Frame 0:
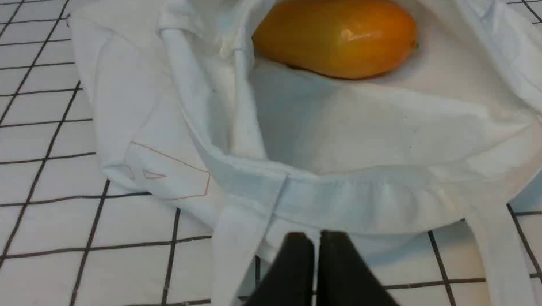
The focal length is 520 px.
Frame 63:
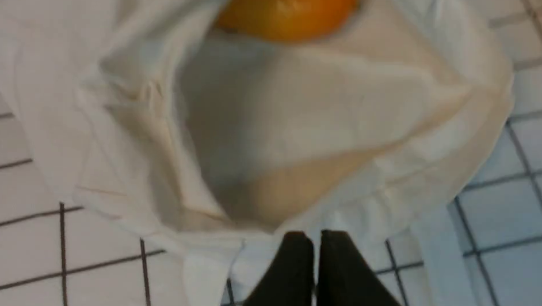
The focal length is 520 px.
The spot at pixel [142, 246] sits 0.337 m from the camera.
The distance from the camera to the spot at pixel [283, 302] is 0.085 m.
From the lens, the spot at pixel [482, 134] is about 0.324 m away.
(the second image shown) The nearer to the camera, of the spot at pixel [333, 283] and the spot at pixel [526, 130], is the spot at pixel [333, 283].
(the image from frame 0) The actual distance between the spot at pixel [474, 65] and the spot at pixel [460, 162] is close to 0.081 m.
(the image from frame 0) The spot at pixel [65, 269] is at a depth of 0.310 m.
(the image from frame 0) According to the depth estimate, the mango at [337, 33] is 0.363 m from the camera.
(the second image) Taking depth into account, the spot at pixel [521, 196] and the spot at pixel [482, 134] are 0.046 m apart.
